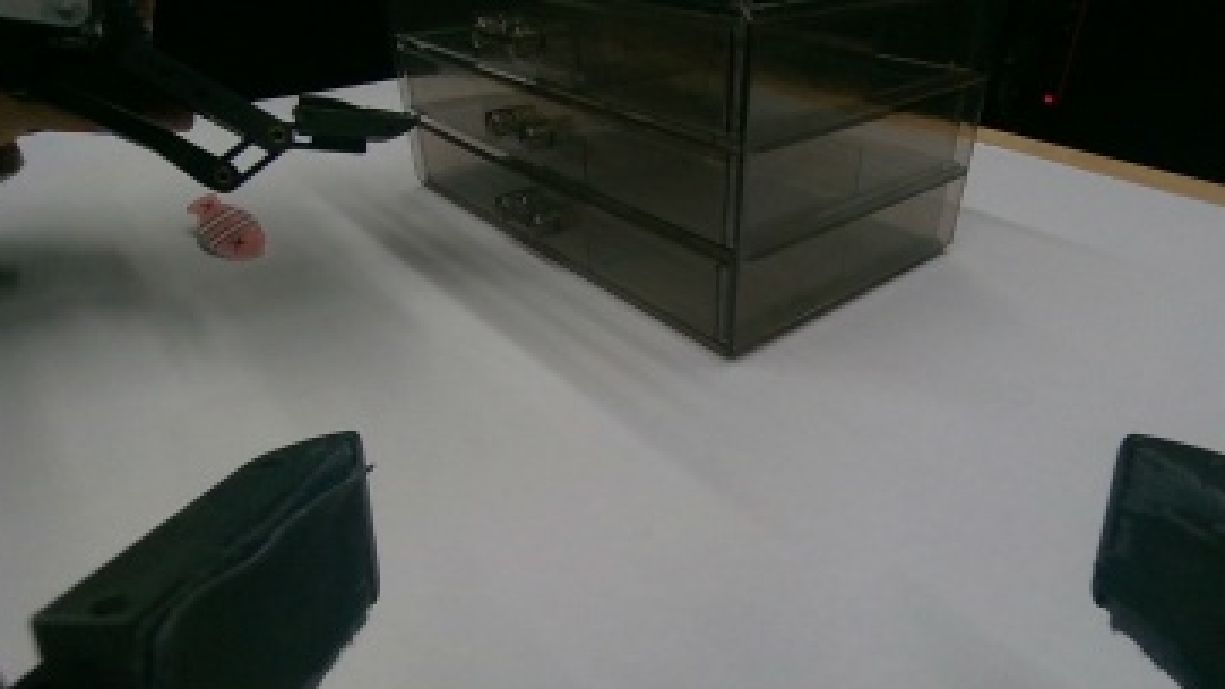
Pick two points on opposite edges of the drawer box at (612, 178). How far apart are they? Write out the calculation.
Actual size ≈ 25.7 cm
Edges: (422, 178), (965, 178)
Size in the image = 965 − 422 = 543 px
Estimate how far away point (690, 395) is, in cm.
23.3
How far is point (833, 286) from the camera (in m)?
0.269
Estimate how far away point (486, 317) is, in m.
0.273
